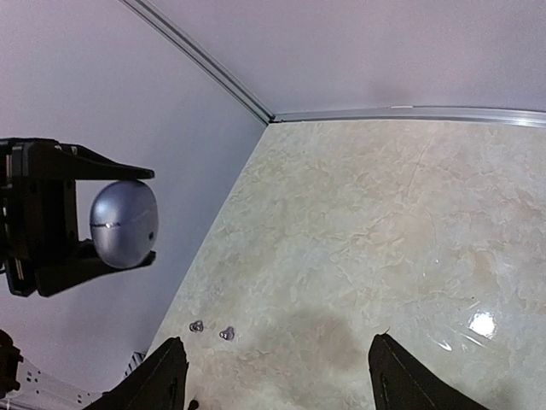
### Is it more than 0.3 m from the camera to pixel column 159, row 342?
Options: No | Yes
Yes

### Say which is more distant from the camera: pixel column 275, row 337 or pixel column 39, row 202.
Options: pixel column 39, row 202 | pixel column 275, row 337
pixel column 275, row 337

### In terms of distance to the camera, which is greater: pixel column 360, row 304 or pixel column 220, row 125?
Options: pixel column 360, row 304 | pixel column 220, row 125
pixel column 220, row 125

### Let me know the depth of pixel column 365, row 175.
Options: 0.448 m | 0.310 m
0.448 m

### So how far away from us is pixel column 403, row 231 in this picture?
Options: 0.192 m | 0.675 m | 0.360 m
0.360 m

